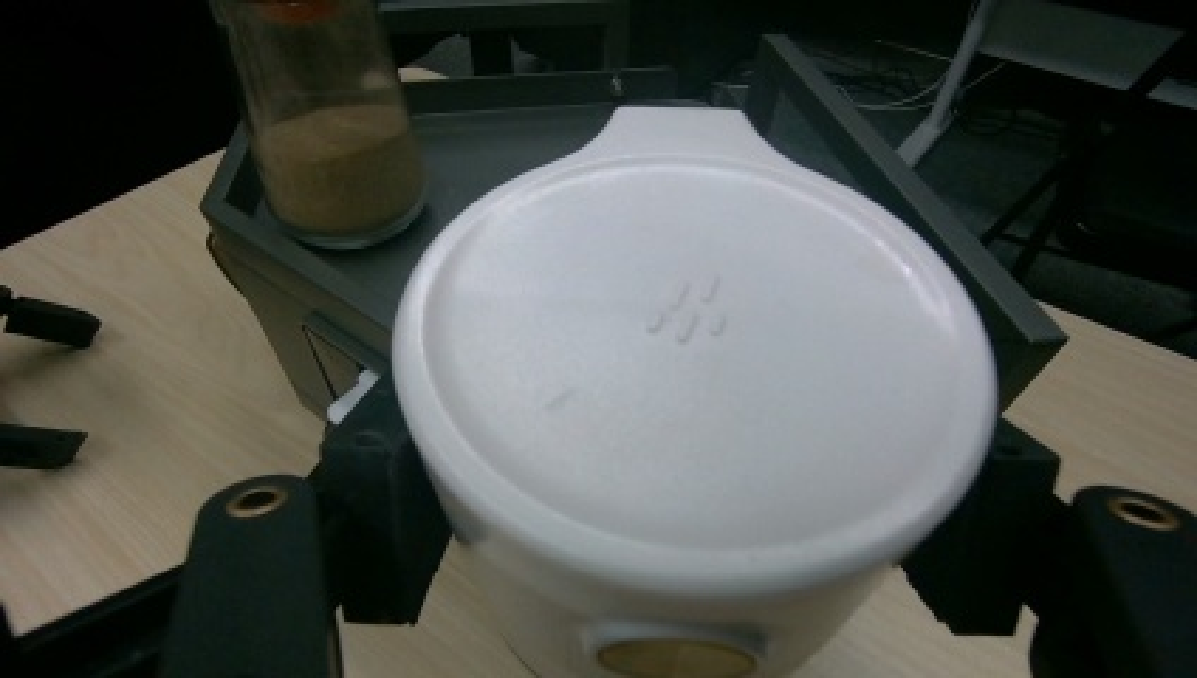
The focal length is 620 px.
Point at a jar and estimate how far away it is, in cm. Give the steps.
Pixel: (334, 148)
Endpoints: (249, 134), (399, 92)
Apparent size = √((399 - 249)² + (134 - 92)²) = 156 px
Actual size ≈ 5.3 cm
Distance = focal length · actual size / apparent size = 620 · 5.3 / 156 = 21.1 cm
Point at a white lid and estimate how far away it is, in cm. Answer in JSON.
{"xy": [695, 363], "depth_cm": 6.6}
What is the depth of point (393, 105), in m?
0.22
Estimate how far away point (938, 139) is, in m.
2.18
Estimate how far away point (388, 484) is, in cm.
7.0
